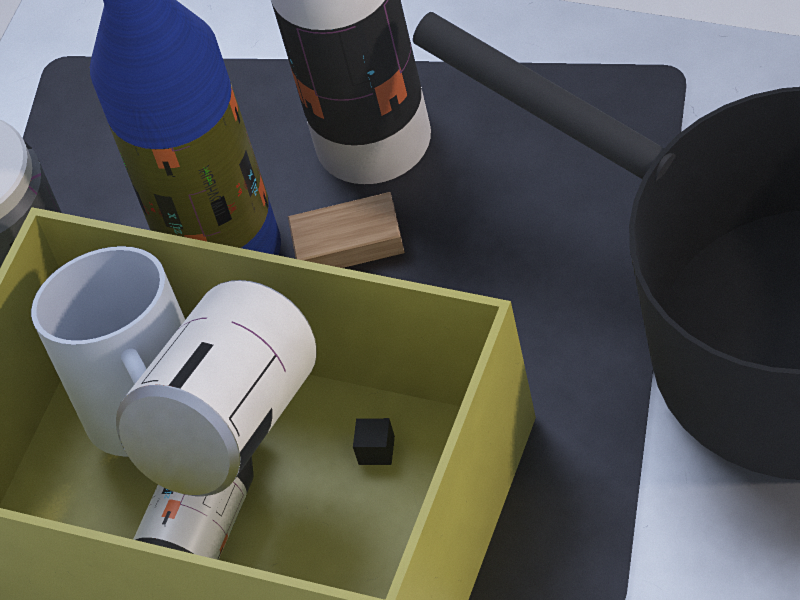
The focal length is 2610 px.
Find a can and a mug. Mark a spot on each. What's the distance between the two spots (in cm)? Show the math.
Can: pixel (216, 388), depth ≈ 138.9 cm
Mug: pixel (97, 310), depth ≈ 154.4 cm
Gap across the image ≈ 9.1 cm
Depth gap = 154.4 − 138.9 = 15.5 cm
Total distance = √(gap across the image² + depth gap²) = √(9.1² + 15.5²) = 18.0 cm
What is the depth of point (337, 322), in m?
1.522
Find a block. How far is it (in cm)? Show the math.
Location: (347, 232)
Edges: (293, 247), (397, 222)
Span in the image = √((397 − 293)² + (247 − 222)²) = 107 px
Actual span ≈ 6.7 cm
Distance from the camera = focal length × actual span ÷ span in the image = 2610 × 6.7 ÷ 107 = 163.4 cm
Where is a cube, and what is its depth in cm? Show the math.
Location: (373, 441)
Edges: (374, 418), (374, 464)
Span in the image = 464 − 418 = 46 px
Actual span ≈ 2.7 cm
Distance from the camera = focal length × actual span ÷ span in the image = 2610 × 2.7 ÷ 46 = 153.2 cm
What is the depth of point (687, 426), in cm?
151.6
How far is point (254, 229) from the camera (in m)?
1.603
